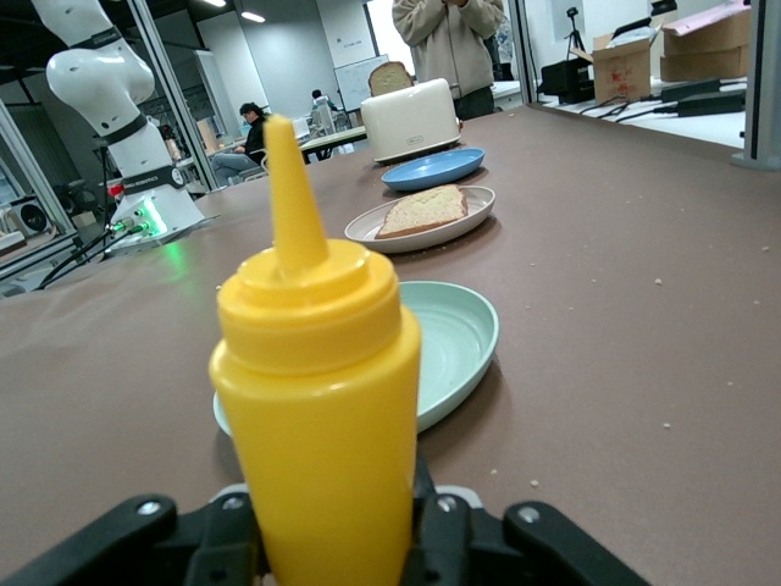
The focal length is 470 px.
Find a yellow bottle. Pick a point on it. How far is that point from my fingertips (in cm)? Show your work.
Where the fingertips would meet: at (362, 467), depth ≈ 16.4 cm
Yellow bottle: at (315, 363), depth ≈ 7.6 cm
Ahead = object depth - fingertip depth = 7.6 - 16.4 = -8.8 cm
Right of the fingertips ≈ -0.2 cm
Down from the fingertips ≈ -4.9 cm
Total distance = √(ahead² + right² + down²) = √((-8.8)² + (-0.2)² + (-4.9)²) = 10.1 cm
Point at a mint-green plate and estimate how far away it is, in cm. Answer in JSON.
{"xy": [459, 322], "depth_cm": 35.0}
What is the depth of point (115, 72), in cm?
94.9
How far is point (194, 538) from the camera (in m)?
0.109
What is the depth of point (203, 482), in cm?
27.8
